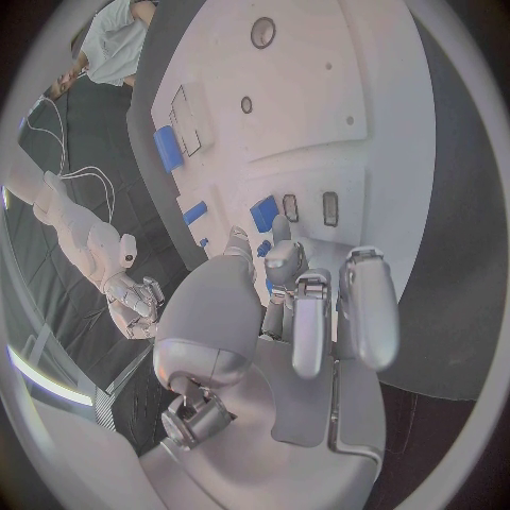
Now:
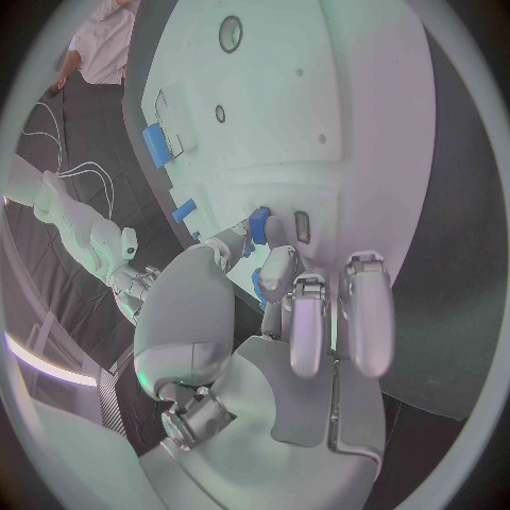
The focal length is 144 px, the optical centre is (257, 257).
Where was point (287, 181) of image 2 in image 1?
[313, 166]
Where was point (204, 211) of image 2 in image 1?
[216, 214]
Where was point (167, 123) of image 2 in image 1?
[183, 122]
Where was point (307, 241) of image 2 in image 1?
[334, 224]
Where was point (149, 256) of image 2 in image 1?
[149, 274]
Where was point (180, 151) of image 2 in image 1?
[196, 147]
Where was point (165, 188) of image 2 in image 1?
[170, 198]
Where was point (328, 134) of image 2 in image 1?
[355, 116]
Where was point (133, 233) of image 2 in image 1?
[133, 240]
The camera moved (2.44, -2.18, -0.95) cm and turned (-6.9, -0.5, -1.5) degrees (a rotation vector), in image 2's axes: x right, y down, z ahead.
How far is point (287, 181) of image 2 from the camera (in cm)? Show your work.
Same point in image 1: (313, 166)
Lens distortion: too large to triangulate
Depth by eye ≈ 10.1 cm
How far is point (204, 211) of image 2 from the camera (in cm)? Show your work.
Same point in image 1: (216, 214)
Lens distortion: too large to triangulate
Depth by eye ≈ 20.6 cm
